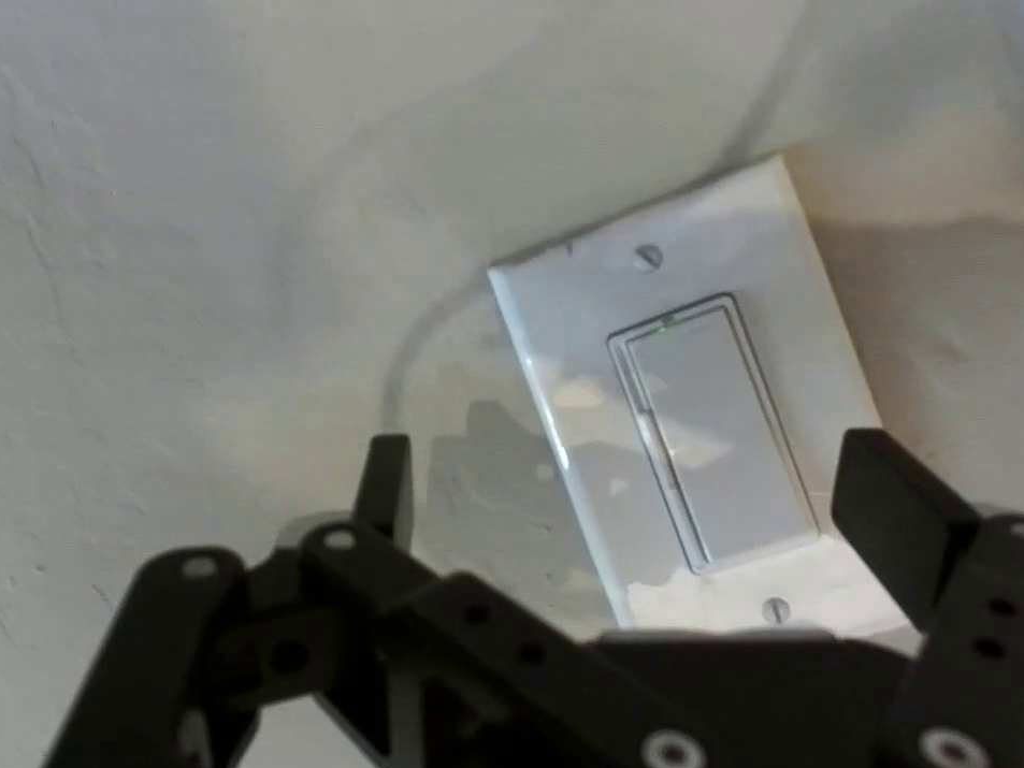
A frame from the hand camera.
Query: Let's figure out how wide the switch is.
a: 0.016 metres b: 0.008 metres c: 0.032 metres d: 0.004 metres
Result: c
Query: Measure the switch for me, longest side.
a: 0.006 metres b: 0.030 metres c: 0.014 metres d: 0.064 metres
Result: d
